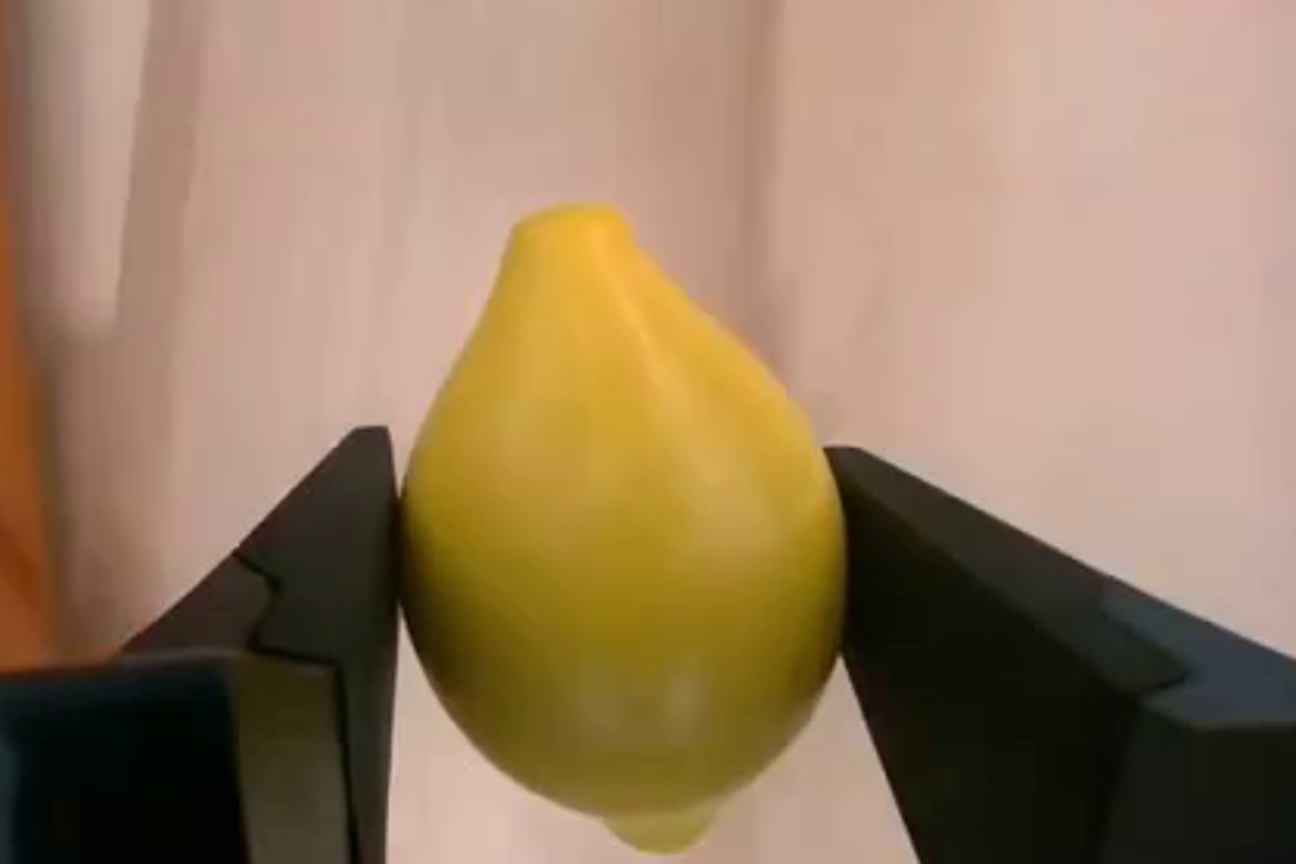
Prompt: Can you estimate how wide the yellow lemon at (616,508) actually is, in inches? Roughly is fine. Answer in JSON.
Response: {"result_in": 2}

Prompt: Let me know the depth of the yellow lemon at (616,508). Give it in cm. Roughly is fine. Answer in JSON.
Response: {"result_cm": 9}

